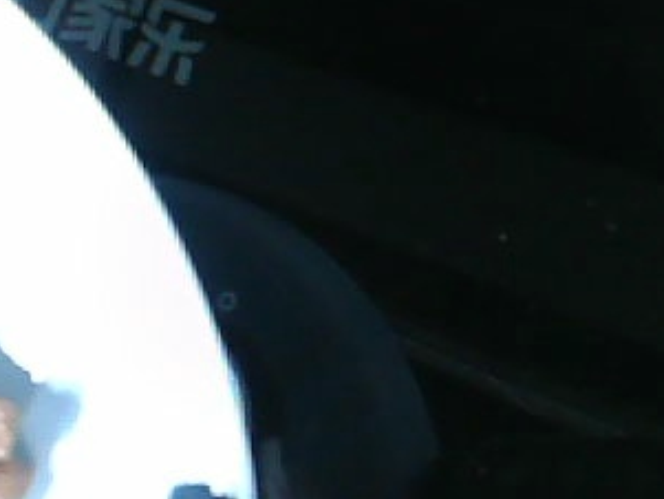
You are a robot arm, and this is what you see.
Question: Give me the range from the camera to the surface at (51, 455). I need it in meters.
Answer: 0.134 meters, roughly.

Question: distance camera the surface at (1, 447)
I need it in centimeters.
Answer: Maybe 13.2 centimeters.

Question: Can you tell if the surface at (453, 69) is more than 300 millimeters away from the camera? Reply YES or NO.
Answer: NO

